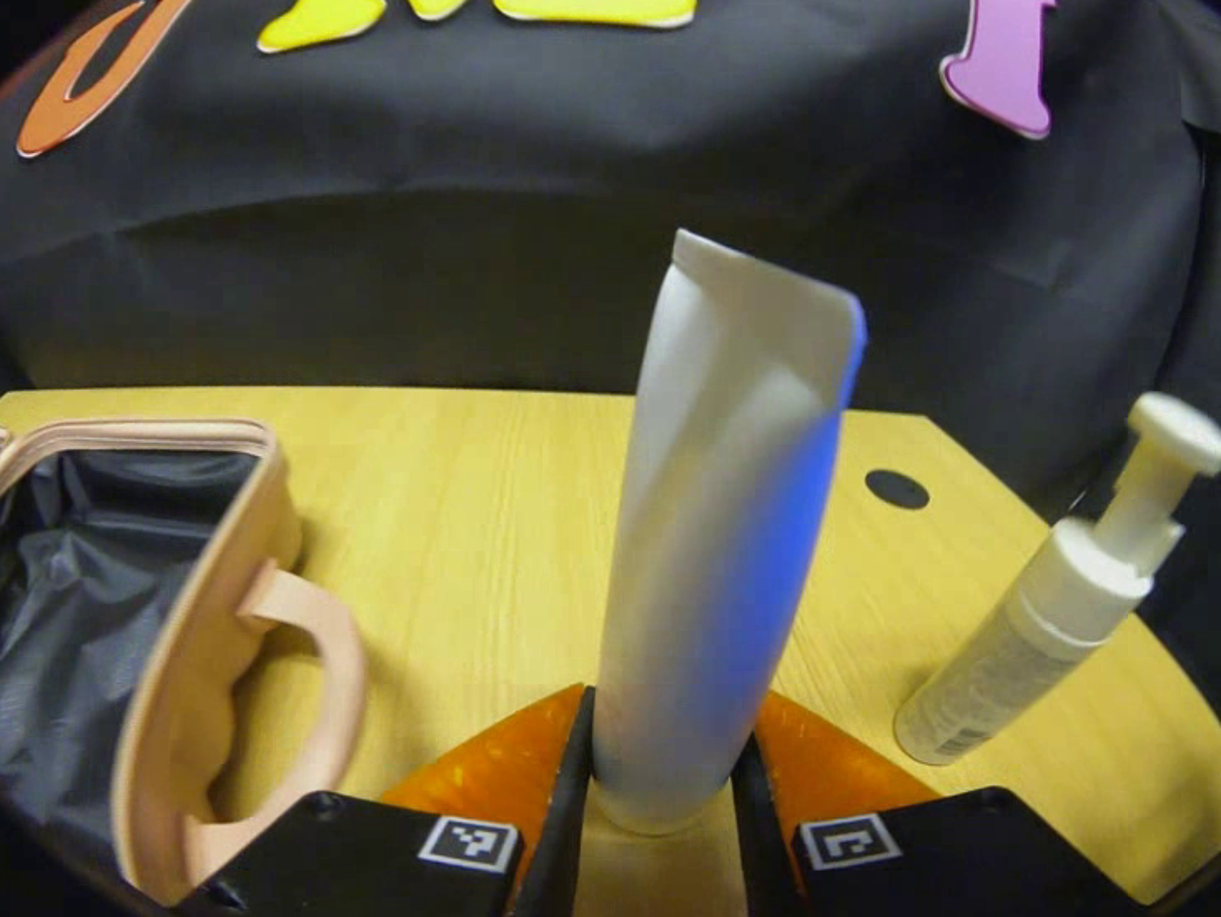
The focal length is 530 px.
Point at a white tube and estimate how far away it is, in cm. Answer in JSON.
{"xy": [761, 330], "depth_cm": 6.3}
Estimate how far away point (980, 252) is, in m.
0.400
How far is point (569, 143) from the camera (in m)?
0.291
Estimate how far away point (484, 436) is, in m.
0.345
